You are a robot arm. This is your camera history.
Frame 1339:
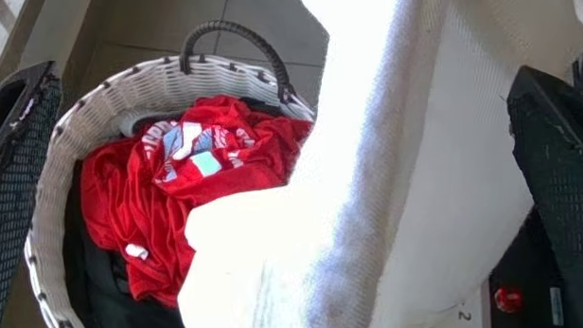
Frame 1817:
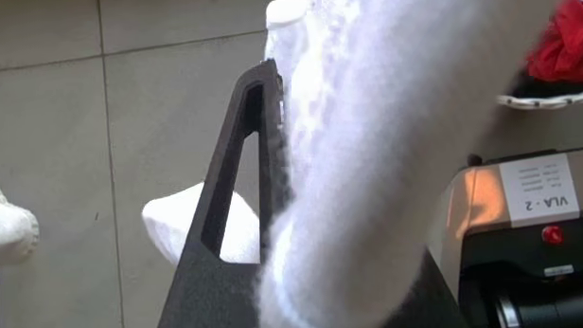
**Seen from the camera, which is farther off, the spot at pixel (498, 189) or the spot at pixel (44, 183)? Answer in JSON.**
{"result": "spot at pixel (44, 183)"}

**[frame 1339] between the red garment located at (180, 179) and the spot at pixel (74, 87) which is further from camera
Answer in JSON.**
{"result": "spot at pixel (74, 87)"}

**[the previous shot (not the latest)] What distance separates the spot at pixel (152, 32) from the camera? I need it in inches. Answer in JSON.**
{"result_in": 44.5}

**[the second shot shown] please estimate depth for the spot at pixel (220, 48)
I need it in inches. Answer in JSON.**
{"result_in": 48.0}

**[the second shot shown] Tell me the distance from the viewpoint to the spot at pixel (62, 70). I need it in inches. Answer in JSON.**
{"result_in": 48.1}

